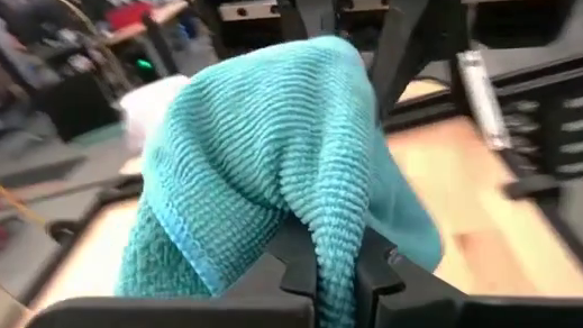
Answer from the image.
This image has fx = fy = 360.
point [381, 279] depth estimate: 0.064 m
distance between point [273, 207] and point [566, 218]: 0.427 m
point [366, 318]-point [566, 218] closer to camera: point [366, 318]
